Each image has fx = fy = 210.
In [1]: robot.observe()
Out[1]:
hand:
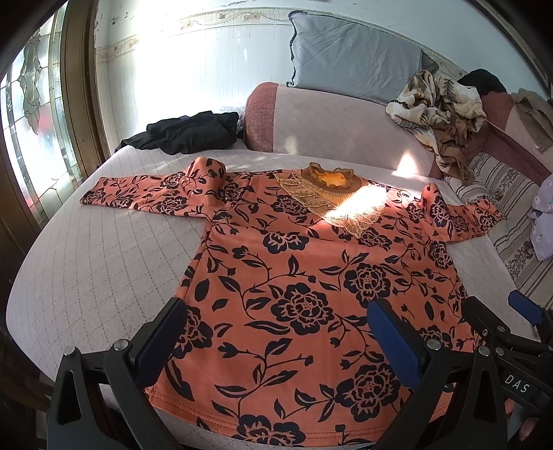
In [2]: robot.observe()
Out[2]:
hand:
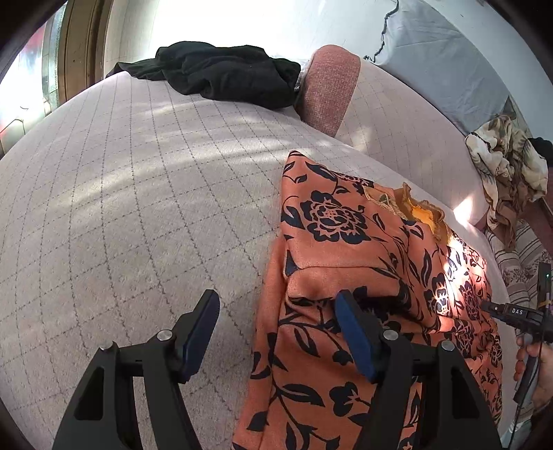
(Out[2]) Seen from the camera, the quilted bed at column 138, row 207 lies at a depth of 0.15m.
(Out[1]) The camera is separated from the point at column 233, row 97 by 0.80m.
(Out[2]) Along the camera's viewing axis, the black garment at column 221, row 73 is 0.27m out.
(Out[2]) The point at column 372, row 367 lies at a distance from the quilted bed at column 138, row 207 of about 0.19m.
